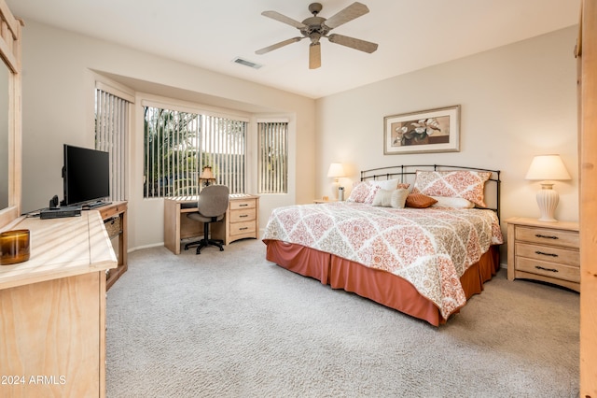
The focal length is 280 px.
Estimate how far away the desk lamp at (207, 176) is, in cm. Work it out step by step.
Opposite edges: (207, 165), (207, 186)
Actual size ≈ 33.9 cm
Size in pixels = 186 - 165 = 21 px
Distance from the camera = focal length * actual size / size in pixels = 280 * 33.9 / 21 = 452.0 cm
